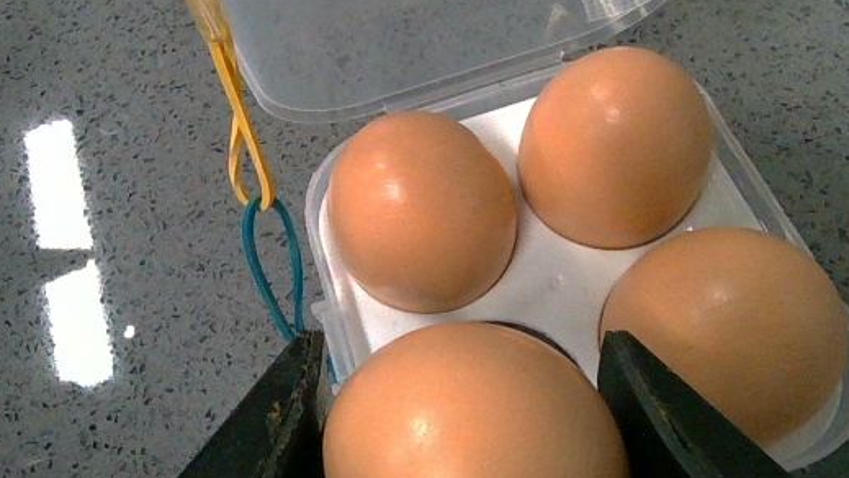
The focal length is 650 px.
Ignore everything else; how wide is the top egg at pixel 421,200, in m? ~0.040 m
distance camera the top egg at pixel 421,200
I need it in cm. ~12.7 cm
